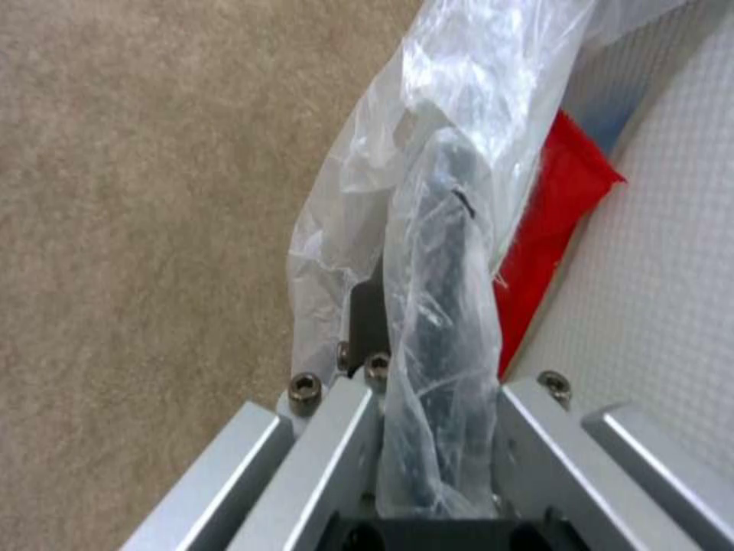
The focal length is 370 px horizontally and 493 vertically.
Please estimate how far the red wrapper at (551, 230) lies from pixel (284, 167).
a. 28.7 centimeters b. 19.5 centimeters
a. 28.7 centimeters
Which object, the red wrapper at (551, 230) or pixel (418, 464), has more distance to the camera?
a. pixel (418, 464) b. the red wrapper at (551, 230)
b. the red wrapper at (551, 230)
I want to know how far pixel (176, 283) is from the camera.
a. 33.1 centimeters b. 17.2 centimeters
a. 33.1 centimeters
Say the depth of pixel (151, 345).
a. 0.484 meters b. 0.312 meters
b. 0.312 meters
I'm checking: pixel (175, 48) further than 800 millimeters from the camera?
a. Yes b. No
b. No
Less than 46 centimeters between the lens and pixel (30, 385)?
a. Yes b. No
a. Yes
